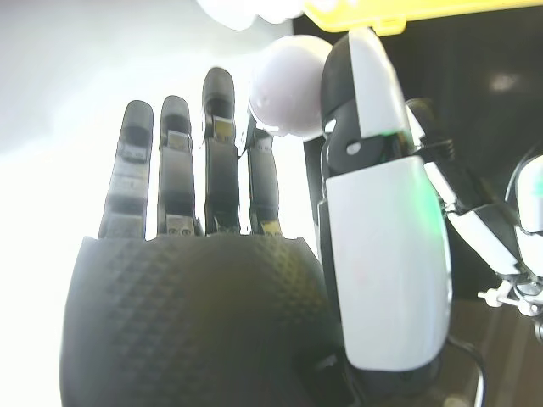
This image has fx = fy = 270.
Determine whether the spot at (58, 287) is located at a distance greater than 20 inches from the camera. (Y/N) N
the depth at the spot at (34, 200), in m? I'd say 0.263 meters.
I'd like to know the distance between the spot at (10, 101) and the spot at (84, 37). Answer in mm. My estimate is 93 millimeters.
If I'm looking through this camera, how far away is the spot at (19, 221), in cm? 26.0 centimeters from the camera.
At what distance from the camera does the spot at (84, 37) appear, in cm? Roughly 25.9 centimeters from the viewpoint.
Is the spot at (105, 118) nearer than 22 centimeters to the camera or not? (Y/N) N
